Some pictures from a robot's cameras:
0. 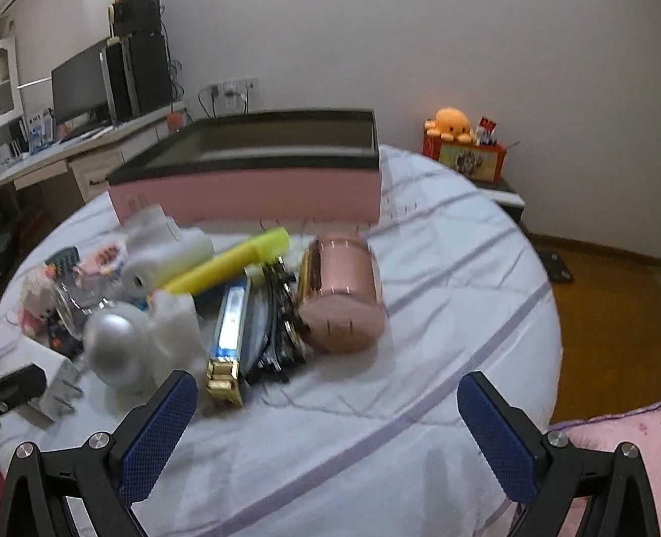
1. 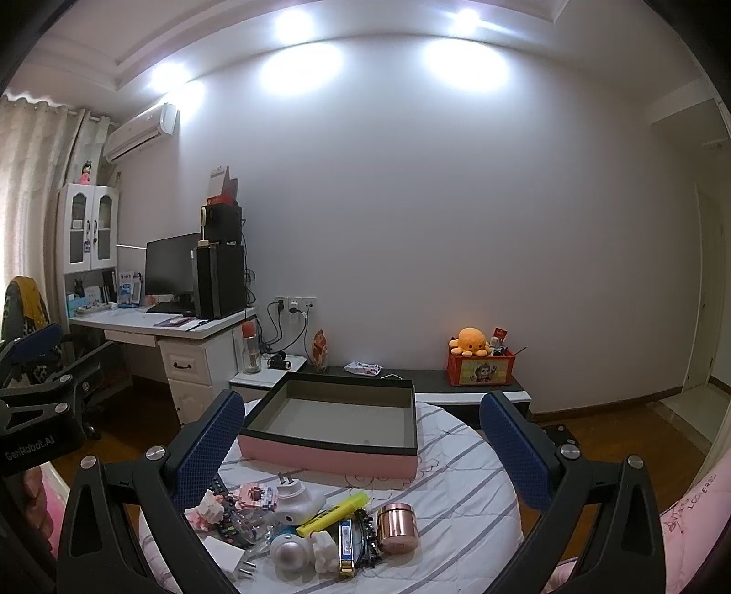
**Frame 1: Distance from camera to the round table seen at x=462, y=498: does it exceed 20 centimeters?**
Yep.

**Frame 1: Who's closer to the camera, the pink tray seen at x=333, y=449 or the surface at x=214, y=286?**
The pink tray seen at x=333, y=449.

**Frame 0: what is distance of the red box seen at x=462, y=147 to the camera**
Approximately 107.9 centimeters.

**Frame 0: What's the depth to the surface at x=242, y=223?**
Approximately 27.0 centimeters.

